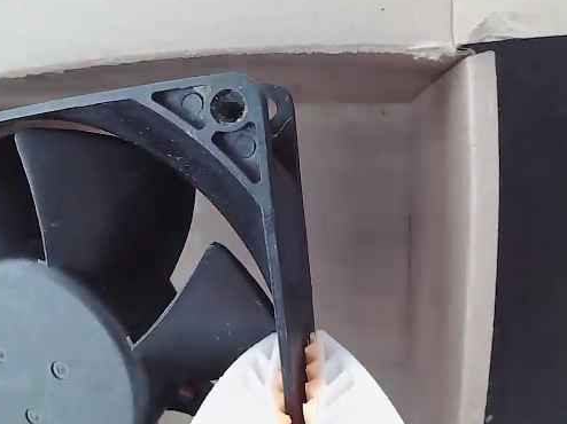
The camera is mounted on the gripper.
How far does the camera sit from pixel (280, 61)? about 4.7 inches
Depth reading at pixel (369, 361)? about 8.1 inches
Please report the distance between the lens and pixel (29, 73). about 4.6 inches
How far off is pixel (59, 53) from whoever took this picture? about 4.5 inches
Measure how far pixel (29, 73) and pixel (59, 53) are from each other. about 0.3 inches
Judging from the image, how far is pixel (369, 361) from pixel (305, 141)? about 3.0 inches
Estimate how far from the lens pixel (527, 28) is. about 4.2 inches
